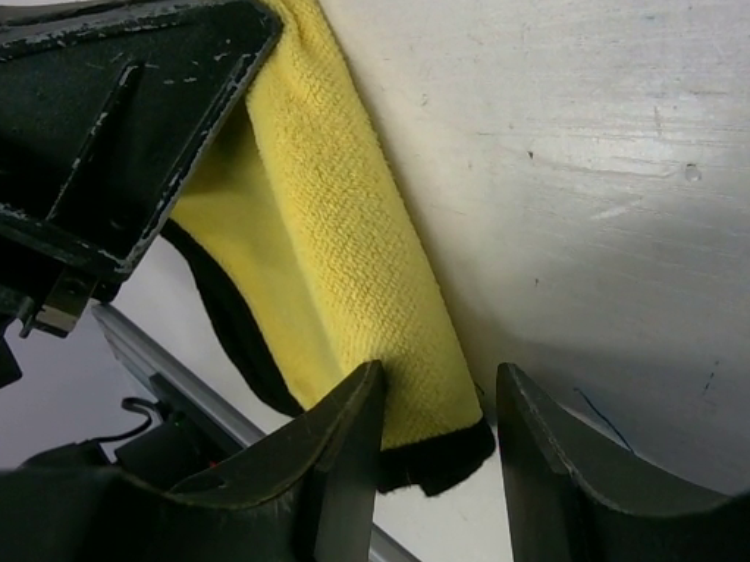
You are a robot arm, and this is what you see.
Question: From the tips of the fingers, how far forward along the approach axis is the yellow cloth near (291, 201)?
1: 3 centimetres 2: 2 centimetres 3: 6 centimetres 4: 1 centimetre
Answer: 1

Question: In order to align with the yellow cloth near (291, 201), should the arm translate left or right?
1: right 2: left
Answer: 2

